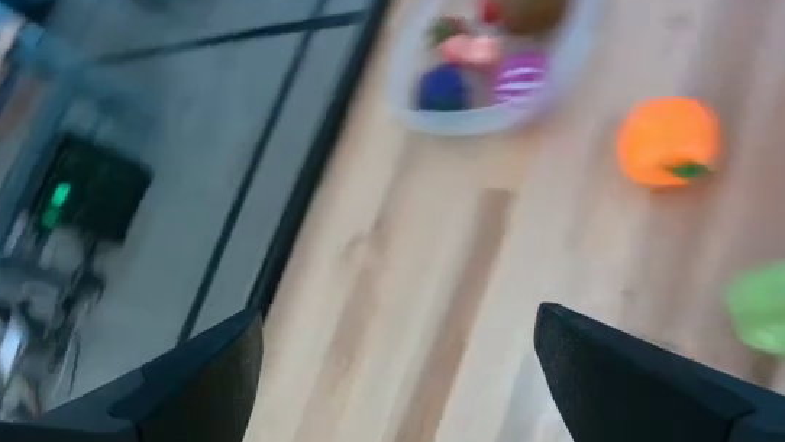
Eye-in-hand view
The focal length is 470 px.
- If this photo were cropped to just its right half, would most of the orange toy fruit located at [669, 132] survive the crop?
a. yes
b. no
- a
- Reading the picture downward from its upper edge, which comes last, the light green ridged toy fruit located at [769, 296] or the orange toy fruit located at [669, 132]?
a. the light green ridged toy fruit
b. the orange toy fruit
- a
